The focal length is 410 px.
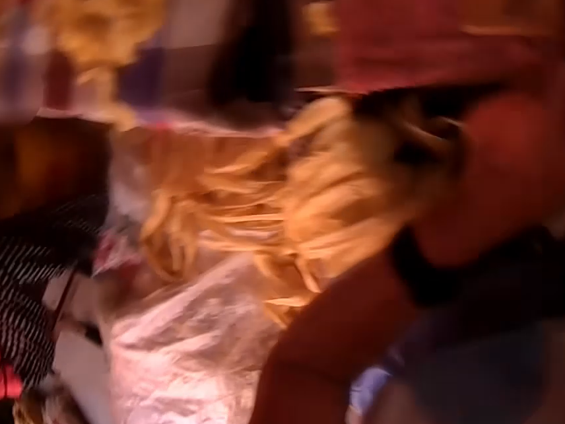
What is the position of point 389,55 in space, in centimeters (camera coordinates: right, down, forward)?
(9.4, -14.7, 35.1)

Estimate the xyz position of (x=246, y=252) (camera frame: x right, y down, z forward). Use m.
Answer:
(-0.066, 0.071, 0.721)

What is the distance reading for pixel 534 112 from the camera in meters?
0.21

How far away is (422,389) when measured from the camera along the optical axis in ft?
0.80

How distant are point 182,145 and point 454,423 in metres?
0.66

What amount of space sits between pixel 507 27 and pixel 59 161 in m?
1.00

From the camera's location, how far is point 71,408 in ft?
4.46

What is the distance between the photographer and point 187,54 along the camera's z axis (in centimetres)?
38.0

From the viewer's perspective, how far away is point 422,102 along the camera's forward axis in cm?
40.4

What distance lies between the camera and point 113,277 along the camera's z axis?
3.019 feet

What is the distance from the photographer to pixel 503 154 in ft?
0.73

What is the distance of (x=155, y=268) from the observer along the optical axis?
0.78 meters

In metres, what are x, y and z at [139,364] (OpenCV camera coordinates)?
(-0.329, 0.323, 0.813)

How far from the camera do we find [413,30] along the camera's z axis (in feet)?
1.11
